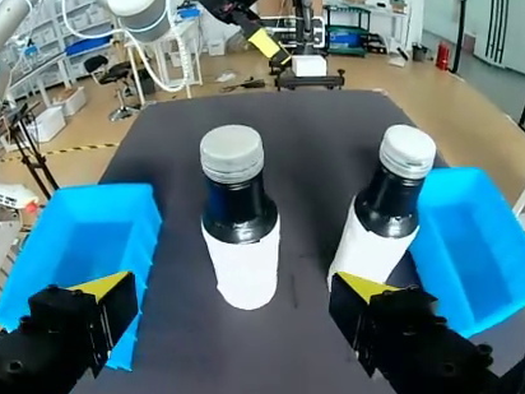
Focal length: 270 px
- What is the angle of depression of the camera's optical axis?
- 45 degrees
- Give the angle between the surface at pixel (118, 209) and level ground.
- 83 degrees
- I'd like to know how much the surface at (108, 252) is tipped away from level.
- 0 degrees
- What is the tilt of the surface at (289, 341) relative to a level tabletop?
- 0 degrees
